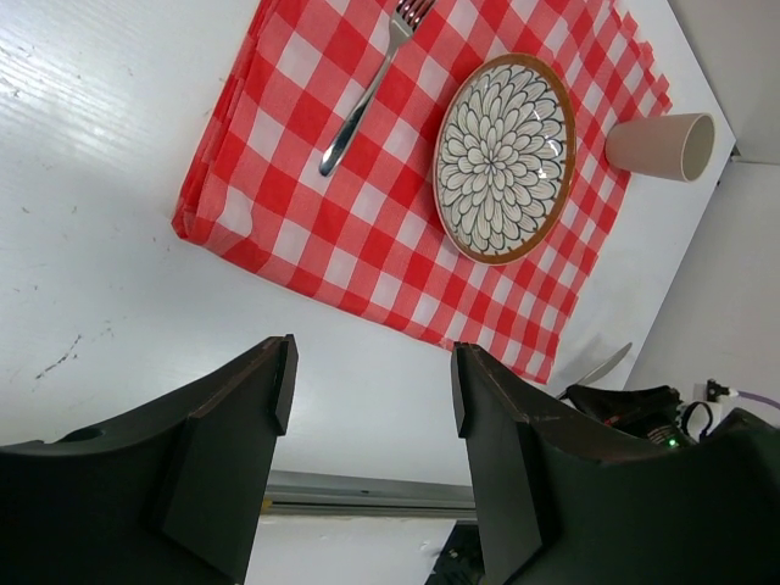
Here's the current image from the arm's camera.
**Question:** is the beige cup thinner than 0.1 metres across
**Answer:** Yes.

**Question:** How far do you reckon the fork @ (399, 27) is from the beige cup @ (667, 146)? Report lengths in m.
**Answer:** About 0.351 metres.

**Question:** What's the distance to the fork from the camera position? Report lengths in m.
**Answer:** I'd estimate 0.401 metres.

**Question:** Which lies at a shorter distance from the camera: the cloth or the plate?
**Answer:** The cloth is nearer the lens.

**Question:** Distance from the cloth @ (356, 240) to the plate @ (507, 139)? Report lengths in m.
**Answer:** Somewhere around 0.205 metres.

